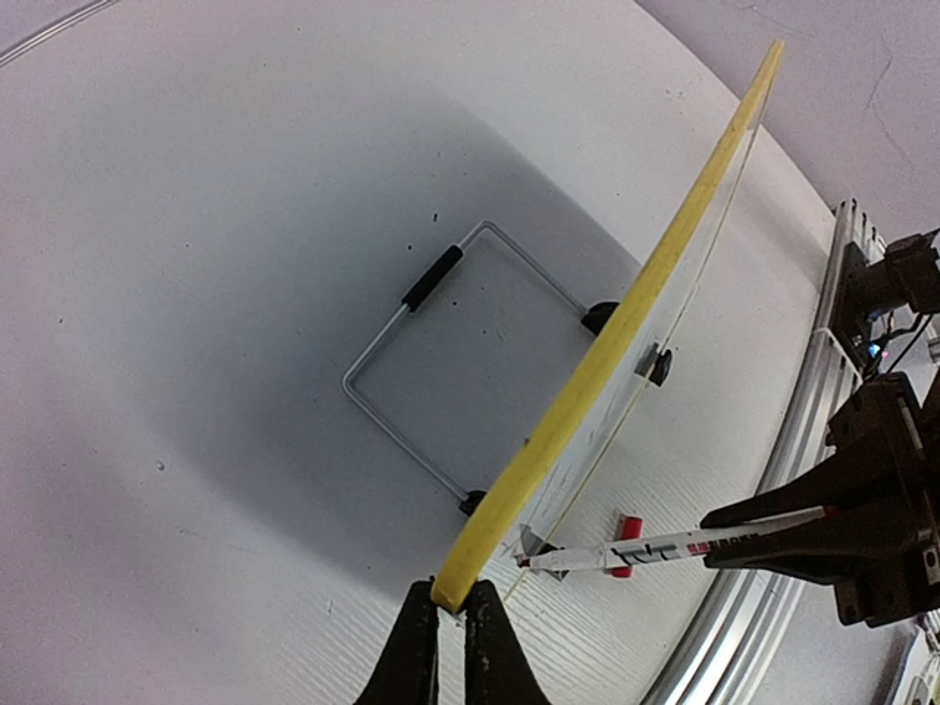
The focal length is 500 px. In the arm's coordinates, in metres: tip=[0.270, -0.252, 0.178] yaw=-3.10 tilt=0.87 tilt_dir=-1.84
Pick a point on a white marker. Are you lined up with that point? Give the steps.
White marker: pixel (691, 544)
Where the gripper would land if it went straight down: (350, 554)
Gap right in the picture ~ 0.104 m
Gap up in the picture ~ 0.004 m
Picture right, in the arm's axes = (cos(yaw), sin(yaw)) = (cos(-3.10), sin(-3.10)) = (-0.999, -0.042)
Picture up, in the arm's axes = (-sin(yaw), cos(yaw)) = (0.042, -0.999)
Move = gap right * picture right + gap up * picture up = 0.104 * (-0.999, -0.042) + 0.004 * (0.042, -0.999) = (-0.104, -0.008) m
New position = tip + move = (0.270, -0.252) + (-0.104, -0.008) = (0.166, -0.260) m
Distance to move = sqrt((-0.104)**2 + (-0.008)**2) = 0.104 m
Lined up (within 0.02 m)? 0.104 >= 0.02, so no
